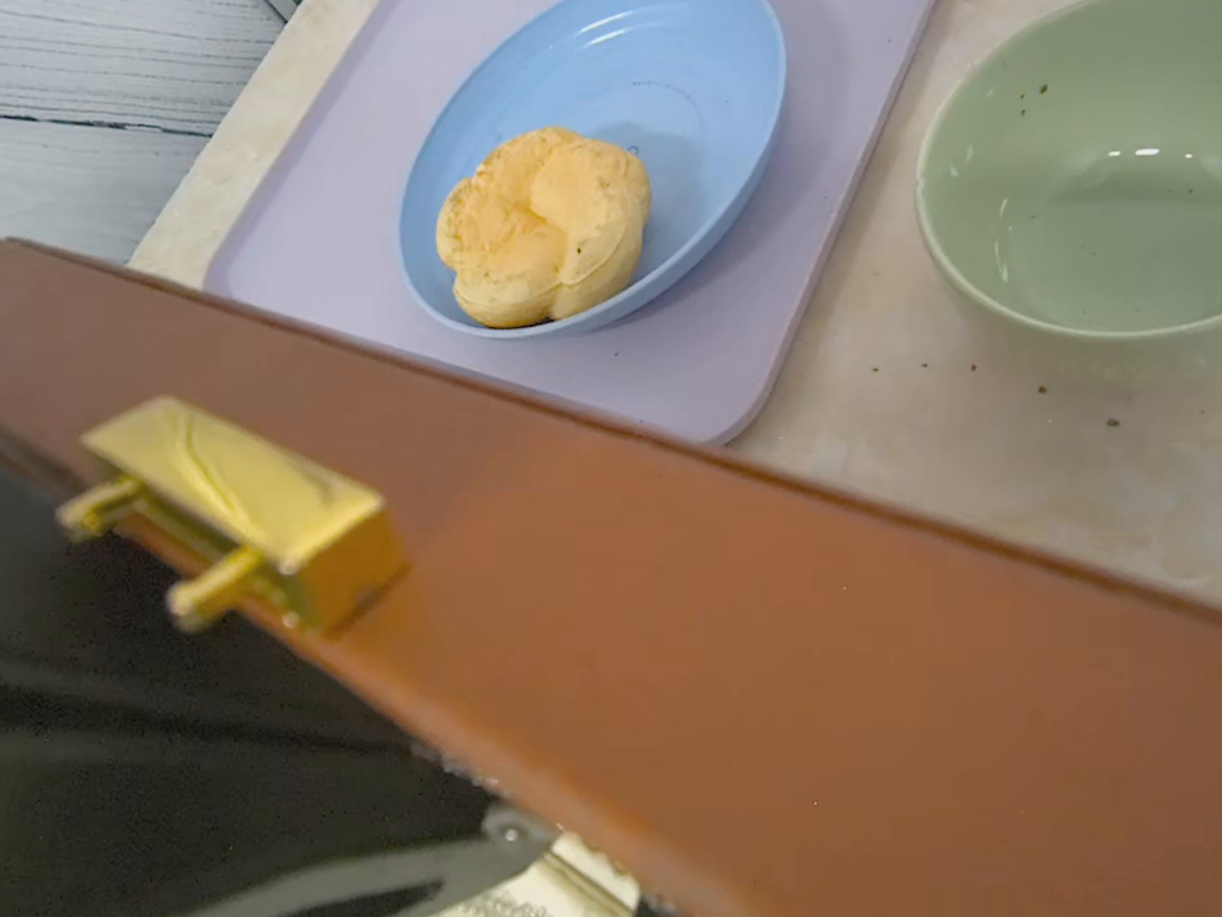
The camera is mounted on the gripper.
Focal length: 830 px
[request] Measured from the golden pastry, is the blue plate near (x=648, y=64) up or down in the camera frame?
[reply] up
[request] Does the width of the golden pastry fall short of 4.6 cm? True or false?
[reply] false
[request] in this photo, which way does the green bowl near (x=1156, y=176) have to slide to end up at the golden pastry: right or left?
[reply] left
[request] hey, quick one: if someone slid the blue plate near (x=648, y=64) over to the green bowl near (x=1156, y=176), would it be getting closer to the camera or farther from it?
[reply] closer
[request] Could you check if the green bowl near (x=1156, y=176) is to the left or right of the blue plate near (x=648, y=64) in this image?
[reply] right
